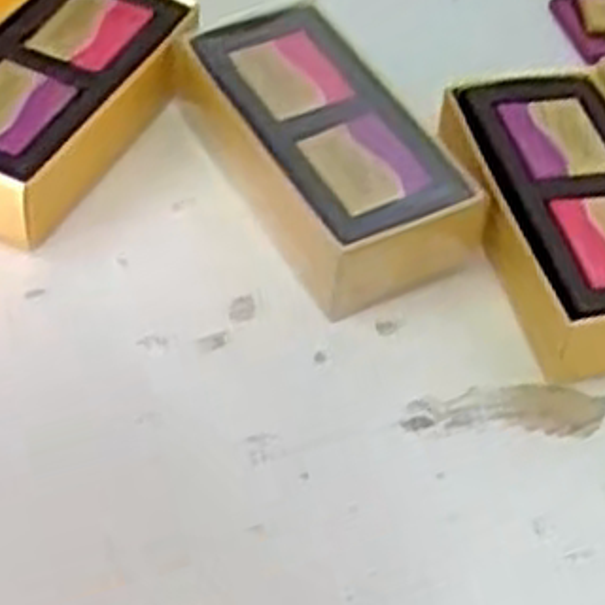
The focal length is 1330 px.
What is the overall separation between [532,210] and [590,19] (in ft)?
0.48

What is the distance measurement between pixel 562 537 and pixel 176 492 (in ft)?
0.37

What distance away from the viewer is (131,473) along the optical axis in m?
0.39

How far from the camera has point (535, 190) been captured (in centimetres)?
44.0

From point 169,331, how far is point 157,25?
0.12m

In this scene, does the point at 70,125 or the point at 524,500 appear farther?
the point at 70,125

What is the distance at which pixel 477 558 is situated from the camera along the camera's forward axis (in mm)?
380

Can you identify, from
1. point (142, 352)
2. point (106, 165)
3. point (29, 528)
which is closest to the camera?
point (29, 528)

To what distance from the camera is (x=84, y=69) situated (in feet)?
1.53

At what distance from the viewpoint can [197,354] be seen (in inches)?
16.62

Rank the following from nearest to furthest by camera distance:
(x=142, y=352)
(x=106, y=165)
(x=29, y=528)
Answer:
(x=29, y=528)
(x=142, y=352)
(x=106, y=165)

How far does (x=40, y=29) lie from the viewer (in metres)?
0.47

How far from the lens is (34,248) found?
44.5cm

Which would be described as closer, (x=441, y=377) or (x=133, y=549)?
(x=133, y=549)

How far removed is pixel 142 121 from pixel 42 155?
0.06 m

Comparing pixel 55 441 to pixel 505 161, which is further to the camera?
pixel 505 161

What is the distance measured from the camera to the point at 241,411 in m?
0.41

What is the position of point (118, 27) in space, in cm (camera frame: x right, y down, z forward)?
(-6.6, -9.8, 48.1)

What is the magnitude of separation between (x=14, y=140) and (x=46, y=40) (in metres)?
0.05

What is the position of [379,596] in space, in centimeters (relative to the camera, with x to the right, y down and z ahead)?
(2.1, 8.2, 36.9)

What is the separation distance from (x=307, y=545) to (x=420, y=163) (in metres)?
0.14

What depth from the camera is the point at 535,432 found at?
1.359 ft

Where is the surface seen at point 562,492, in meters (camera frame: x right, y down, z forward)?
(0.078, 0.057, 0.399)
